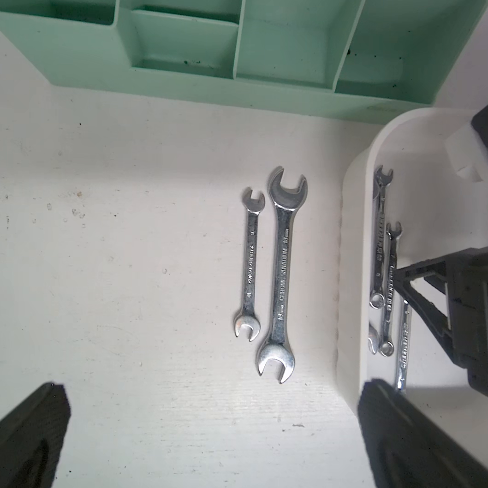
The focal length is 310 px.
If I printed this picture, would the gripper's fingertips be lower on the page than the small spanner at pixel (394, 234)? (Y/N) Y
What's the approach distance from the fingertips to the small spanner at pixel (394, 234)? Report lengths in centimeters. 18.3 cm
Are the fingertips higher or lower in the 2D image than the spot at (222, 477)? higher
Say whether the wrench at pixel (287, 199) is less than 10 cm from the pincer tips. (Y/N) N
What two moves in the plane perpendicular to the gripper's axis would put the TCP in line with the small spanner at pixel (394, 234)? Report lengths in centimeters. right by 16.1 cm, down by 5.0 cm
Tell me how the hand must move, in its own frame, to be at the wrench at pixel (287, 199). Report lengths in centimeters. right by 6.3 cm, down by 2.2 cm, forward by 19.3 cm
